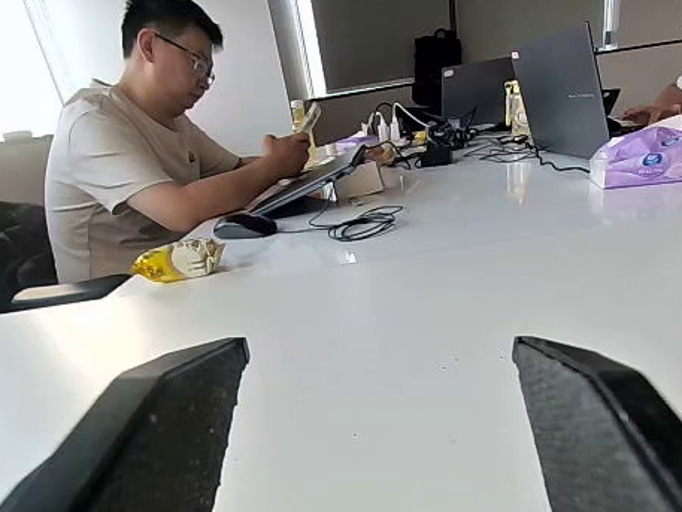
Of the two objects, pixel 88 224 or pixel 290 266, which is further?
pixel 88 224

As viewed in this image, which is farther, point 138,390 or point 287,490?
point 287,490

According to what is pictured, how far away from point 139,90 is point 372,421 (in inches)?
39.15

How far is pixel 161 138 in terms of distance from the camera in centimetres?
105.5

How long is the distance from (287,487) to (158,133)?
0.987 m

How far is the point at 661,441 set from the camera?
5.3cm

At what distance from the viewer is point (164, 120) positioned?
1077mm

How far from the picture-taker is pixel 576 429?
6.6 cm

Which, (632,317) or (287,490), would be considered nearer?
(287,490)

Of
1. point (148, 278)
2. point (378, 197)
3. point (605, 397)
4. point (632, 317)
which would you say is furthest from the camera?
point (378, 197)

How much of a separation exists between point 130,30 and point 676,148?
1031 mm

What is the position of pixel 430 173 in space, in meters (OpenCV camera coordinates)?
(0.195, -0.175, 1.001)

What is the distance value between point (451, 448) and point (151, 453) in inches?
7.74

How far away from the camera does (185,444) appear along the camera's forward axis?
0.234 ft

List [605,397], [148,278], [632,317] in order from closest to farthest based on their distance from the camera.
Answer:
[605,397] < [632,317] < [148,278]

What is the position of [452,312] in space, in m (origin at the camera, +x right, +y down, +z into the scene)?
(0.094, 0.047, 0.369)

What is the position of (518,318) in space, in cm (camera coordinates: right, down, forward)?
(13.9, 4.9, 34.2)

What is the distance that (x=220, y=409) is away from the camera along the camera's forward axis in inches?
3.36

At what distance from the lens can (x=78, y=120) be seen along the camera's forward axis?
939 millimetres

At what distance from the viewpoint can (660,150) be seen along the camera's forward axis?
62.0cm

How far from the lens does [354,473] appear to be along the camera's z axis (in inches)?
8.58

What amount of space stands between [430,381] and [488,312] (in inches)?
4.08

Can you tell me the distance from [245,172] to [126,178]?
0.220m
